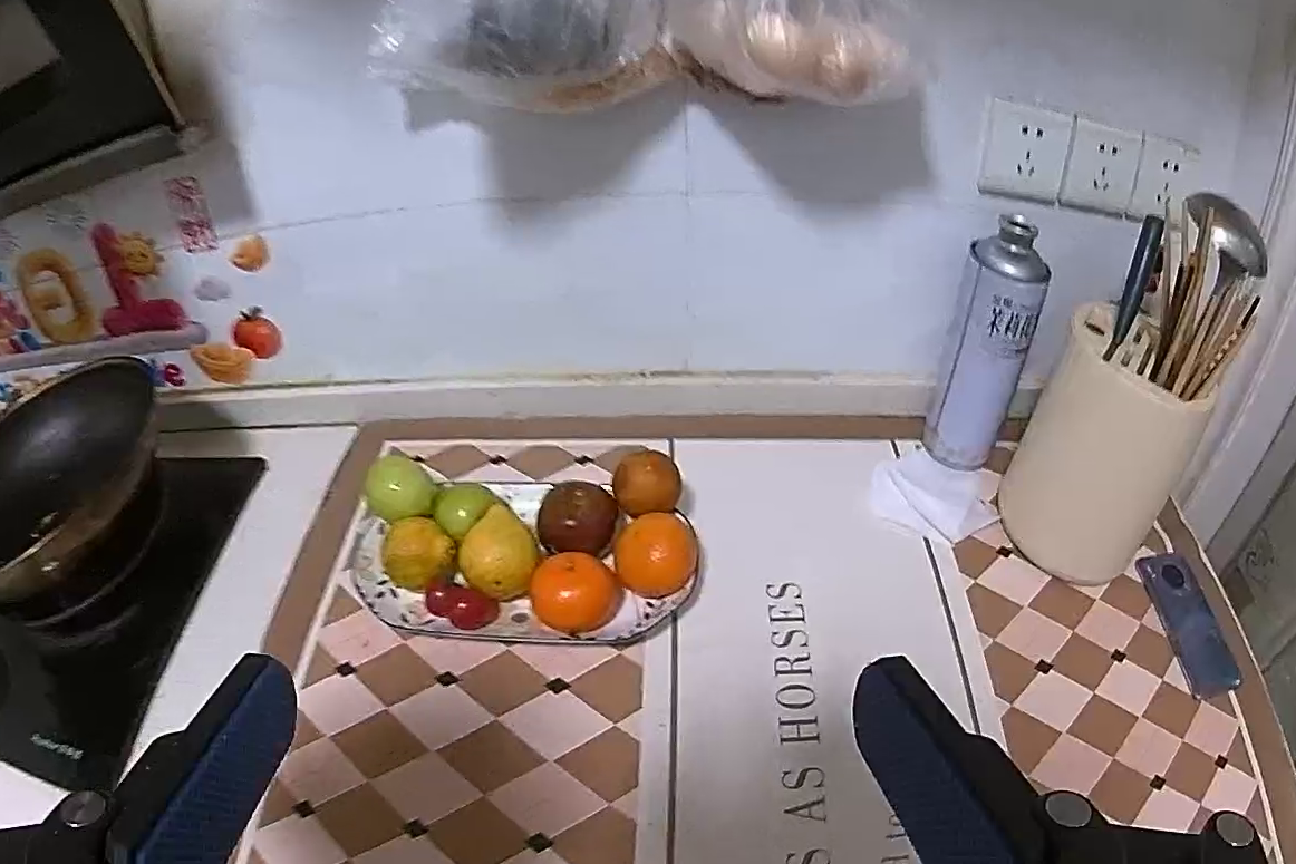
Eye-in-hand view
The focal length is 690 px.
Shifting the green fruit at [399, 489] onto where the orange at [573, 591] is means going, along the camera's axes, 0.140 m to the right, 0.069 m down and 0.068 m back.
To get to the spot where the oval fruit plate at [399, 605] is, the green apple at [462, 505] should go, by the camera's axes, 0.049 m to the left, 0.080 m down and 0.015 m back.
